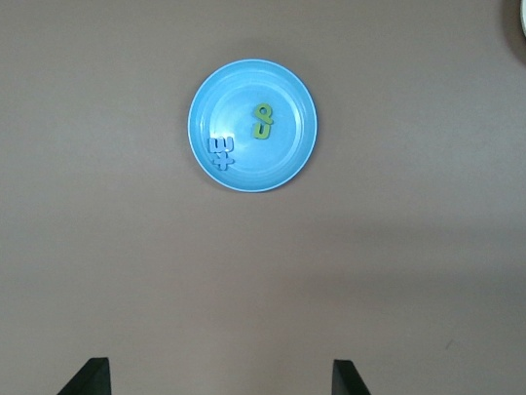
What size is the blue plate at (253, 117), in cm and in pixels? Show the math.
True size: about 20.0 cm
Opposite edges: (252, 59), (252, 191)
Apparent size = 191 - 59 = 132 px
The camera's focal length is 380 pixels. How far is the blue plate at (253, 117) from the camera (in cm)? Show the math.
Depth = focal length * true size / apparent size = 380 * 20.0 / 132 = 57.6 cm
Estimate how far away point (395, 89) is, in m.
0.59
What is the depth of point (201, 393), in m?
0.69
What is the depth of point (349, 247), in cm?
63.3
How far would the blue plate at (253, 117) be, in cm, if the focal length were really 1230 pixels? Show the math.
Depth = focal length * true size / apparent size = 1230 * 20.0 / 132 = 186.4 cm
